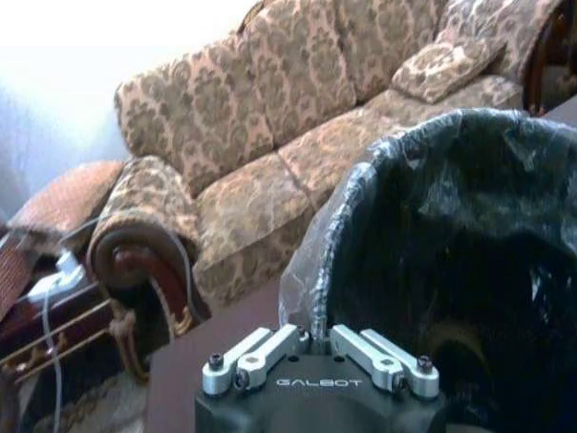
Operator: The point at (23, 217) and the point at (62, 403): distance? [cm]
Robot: 70 cm
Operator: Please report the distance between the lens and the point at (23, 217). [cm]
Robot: 149 cm
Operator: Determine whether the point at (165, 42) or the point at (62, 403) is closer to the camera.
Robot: The point at (62, 403)
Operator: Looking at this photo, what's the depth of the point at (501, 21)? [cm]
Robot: 152 cm
